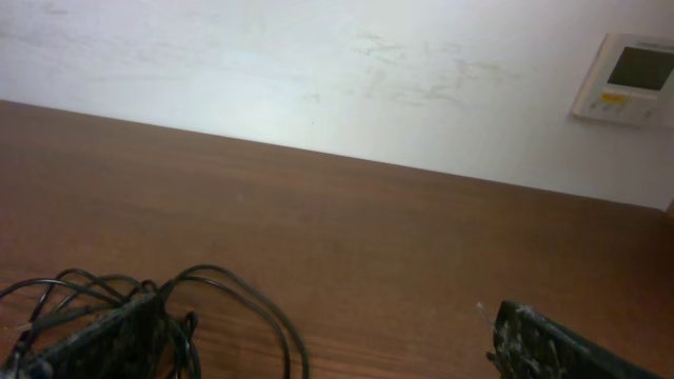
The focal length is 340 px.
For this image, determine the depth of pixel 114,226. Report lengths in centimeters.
That's 37.6 cm.
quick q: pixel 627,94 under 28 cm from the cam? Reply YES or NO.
NO
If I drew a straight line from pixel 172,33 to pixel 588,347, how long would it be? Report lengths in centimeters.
65.9 cm
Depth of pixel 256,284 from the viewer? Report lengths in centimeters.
It's roughly 33.0 cm from the lens.
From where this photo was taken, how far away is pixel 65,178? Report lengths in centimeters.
It's about 44.8 cm away.
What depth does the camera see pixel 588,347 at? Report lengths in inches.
About 2.6 in.
